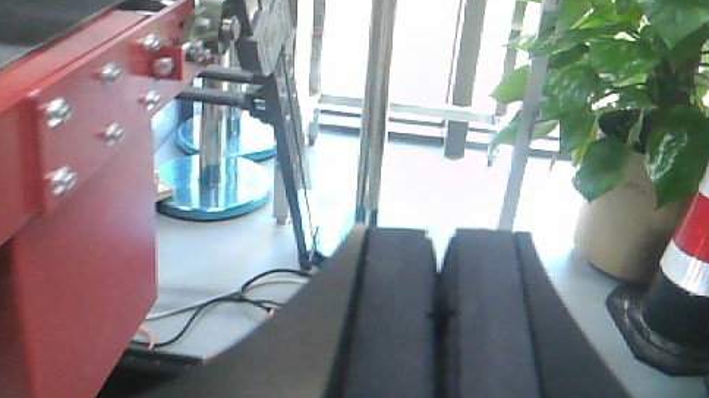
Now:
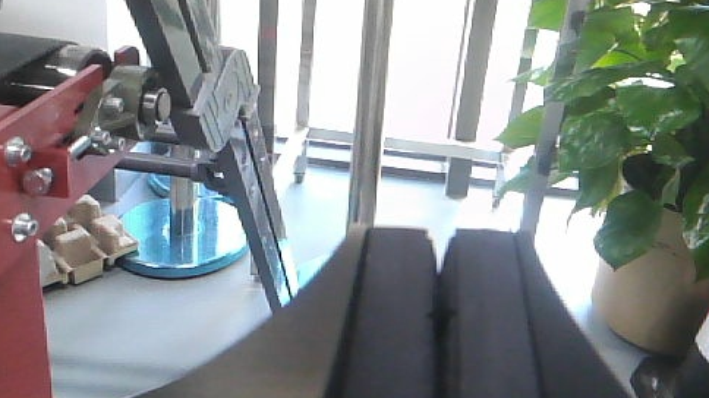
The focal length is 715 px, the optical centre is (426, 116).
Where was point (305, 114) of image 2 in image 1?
[317, 83]
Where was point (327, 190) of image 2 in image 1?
[337, 153]
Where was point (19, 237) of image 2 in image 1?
[149, 107]
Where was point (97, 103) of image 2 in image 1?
[192, 21]
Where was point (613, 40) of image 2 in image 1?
[589, 6]
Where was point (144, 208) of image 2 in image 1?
[175, 162]
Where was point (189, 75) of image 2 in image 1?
[251, 9]
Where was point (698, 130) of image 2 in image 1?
[663, 85]
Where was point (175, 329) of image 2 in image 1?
[209, 260]
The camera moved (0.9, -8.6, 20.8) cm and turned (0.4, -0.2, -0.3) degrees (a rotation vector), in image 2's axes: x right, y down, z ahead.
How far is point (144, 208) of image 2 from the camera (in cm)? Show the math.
In image 1: (175, 162)
Lens distortion: small
Corrected for the turn = (175, 162) rotated by (-0.4, 0.2, 0.3) degrees = (177, 166)
Shift in y = 166 − 208 = -42 px
Pixels from centre = 166 − 116 = 50 px
Depth = (focal length × move down − pixels from centre × move ahead) / shift = (715 × (-8.6) − 50 × 20.8) / (-42) = (-6149 − 1040) / (-42) = -7189 / (-42) = 171.2 cm
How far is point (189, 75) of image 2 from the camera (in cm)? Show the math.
In image 1: (251, 9)
Lens distortion: small
Corrected for the turn = (251, 9) rotated by (-0.4, 0.2, 0.3) degrees = (254, 13)
Shift in x = 254 − 189 = 65 px
Pixels from centre = 254 − 426 = -172 px
Depth = (focal length × move right − pixels from centre × move ahead) / shift = (715 × 0.9 − (-172) × 20.8) / 65 = (643.5 − (-3577.6)) / 65 = 4221.1 / 65 = 64.9 cm
